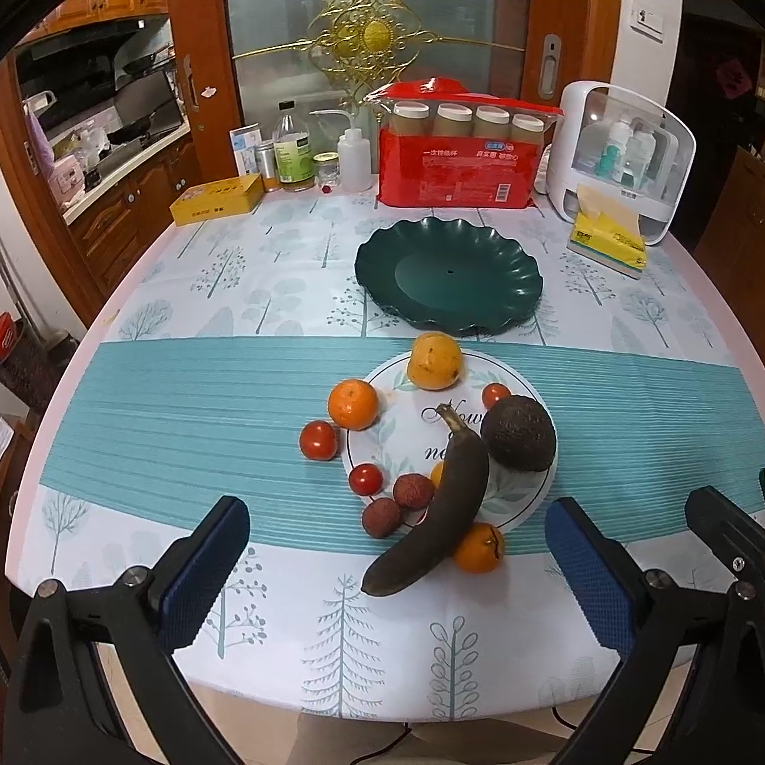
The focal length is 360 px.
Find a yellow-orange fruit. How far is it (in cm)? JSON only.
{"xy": [435, 368], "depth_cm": 32.4}
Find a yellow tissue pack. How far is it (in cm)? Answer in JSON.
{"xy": [607, 238], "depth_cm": 46.4}
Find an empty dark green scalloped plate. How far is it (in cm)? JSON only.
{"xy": [448, 279], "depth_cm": 44.7}
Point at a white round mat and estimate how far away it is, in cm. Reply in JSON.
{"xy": [413, 430], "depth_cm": 33.3}
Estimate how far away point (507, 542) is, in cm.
27.2
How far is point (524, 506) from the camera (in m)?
0.290
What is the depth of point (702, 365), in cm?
38.2
